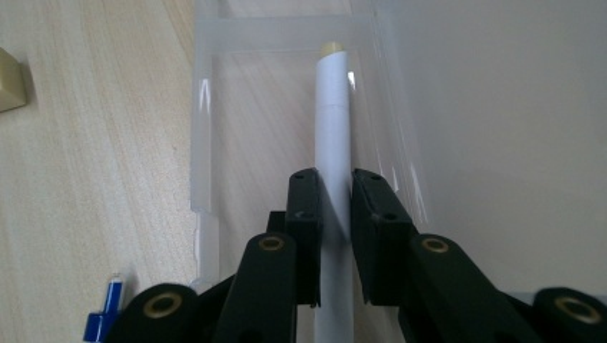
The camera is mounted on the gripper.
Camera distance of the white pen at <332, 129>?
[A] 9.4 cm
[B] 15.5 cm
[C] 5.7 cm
A

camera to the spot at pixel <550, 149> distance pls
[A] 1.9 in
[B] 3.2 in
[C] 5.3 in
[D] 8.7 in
C

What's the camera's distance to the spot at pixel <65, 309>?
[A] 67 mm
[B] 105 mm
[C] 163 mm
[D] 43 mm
B

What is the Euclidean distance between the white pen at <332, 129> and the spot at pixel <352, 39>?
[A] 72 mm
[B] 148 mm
A

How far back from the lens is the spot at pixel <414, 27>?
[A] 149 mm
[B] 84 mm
A

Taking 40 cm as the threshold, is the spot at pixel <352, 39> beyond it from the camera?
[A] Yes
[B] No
B

